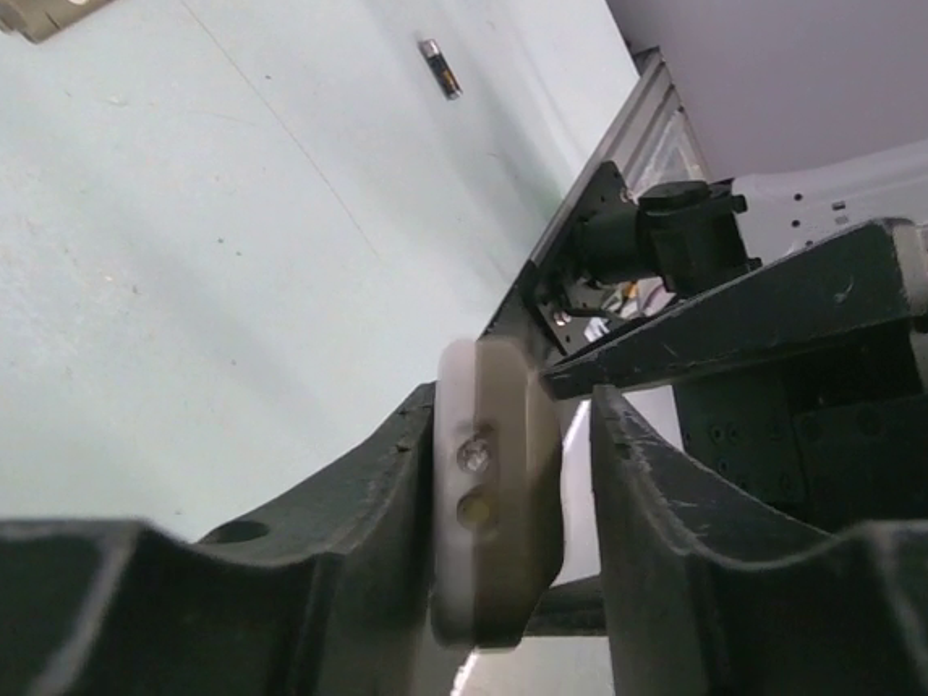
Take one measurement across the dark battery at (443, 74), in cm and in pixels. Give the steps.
Actual size: about 4.3 cm
Opposite edges: (425, 41), (456, 97)
Apparent size = sqrt((456 - 425)^2 + (97 - 41)^2) = 64 px
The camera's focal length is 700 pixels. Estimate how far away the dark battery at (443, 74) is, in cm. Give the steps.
Depth = focal length * actual size / apparent size = 700 * 4.3 / 64 = 47.0 cm
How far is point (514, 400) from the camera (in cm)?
10.5
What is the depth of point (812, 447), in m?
0.173
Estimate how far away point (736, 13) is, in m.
0.717
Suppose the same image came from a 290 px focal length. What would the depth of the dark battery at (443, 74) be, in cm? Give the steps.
Depth = focal length * actual size / apparent size = 290 * 4.3 / 64 = 19.5 cm
